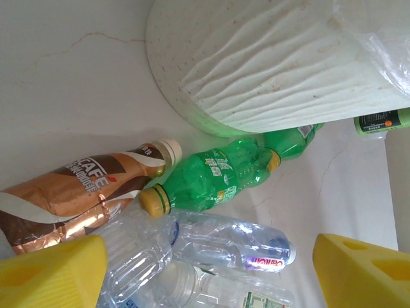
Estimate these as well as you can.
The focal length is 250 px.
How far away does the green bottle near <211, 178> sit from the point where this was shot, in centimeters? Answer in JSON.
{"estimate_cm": 25.3}
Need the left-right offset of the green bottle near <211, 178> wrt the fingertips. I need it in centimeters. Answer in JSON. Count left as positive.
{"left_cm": -0.4}
